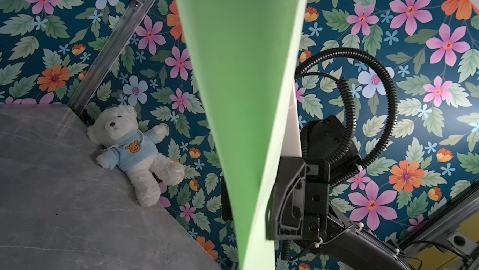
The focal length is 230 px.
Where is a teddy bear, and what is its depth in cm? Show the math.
Pixel: (130, 152)
Opposite edges: (101, 114), (175, 185)
Apparent size = sqrt((175 - 101)^2 + (185 - 114)^2) = 103 px
True size: about 30.0 cm
Depth = focal length * true size / apparent size = 230 * 30.0 / 103 = 67.0 cm
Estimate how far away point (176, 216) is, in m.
0.836
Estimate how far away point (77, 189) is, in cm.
57.1
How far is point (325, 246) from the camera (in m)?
0.347
